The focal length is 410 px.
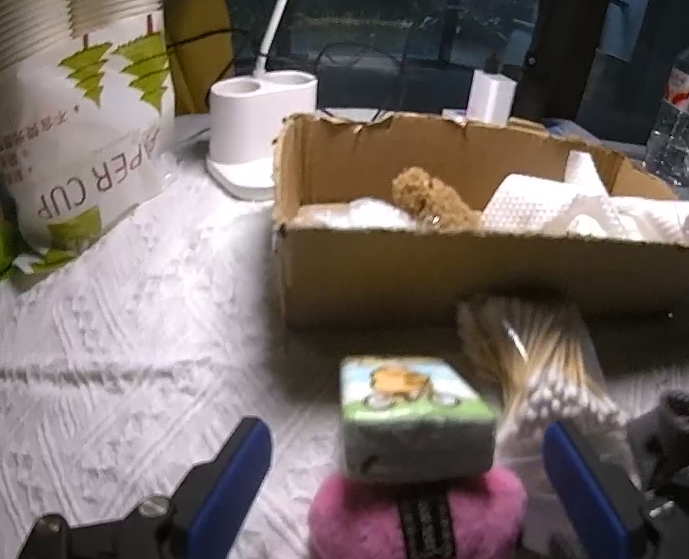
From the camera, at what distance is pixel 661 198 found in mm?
231

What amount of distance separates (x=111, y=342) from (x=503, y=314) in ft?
0.644

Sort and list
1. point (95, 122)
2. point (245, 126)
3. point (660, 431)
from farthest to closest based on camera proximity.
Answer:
point (245, 126) > point (95, 122) > point (660, 431)

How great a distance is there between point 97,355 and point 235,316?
0.259 feet

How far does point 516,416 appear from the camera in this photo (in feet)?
0.463

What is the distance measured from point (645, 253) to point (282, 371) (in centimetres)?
19.1

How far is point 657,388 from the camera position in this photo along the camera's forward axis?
0.176m

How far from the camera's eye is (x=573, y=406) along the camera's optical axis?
0.456ft

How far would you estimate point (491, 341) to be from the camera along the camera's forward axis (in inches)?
6.85

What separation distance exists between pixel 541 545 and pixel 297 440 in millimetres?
103

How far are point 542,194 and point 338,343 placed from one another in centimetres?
15.8

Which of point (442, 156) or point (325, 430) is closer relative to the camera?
point (325, 430)

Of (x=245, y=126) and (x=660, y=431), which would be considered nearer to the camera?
(x=660, y=431)

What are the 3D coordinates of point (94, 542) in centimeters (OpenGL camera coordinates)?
(-5.8, -5.5, -6.4)

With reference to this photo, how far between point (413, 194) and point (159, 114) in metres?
0.193

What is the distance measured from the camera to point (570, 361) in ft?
0.522

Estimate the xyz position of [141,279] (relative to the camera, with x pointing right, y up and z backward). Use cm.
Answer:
(-12.3, 0.3, -22.7)

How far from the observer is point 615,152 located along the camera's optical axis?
26.5 cm

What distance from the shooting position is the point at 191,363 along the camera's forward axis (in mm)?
184

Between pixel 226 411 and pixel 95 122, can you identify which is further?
pixel 95 122

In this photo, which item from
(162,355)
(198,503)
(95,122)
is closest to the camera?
(198,503)

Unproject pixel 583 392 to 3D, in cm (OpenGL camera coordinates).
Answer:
(9.8, -4.6, -14.4)

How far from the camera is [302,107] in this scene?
1.046ft
